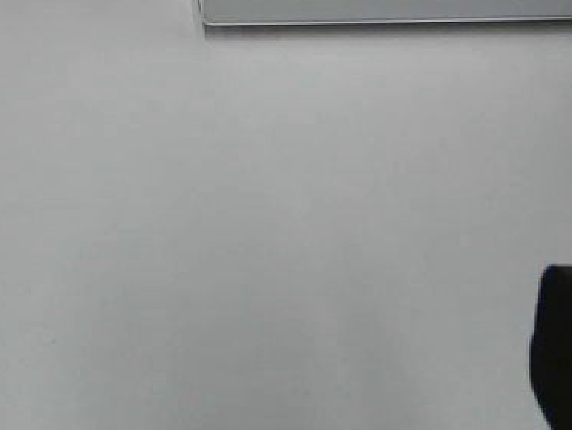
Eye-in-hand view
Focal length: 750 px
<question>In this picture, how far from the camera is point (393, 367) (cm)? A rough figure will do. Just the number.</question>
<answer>38</answer>
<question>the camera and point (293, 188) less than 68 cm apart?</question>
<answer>Yes</answer>
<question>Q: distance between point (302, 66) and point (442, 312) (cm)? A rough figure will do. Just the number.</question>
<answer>19</answer>
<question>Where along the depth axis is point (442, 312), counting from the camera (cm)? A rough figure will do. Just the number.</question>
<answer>40</answer>
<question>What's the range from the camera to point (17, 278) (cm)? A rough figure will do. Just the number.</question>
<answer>39</answer>
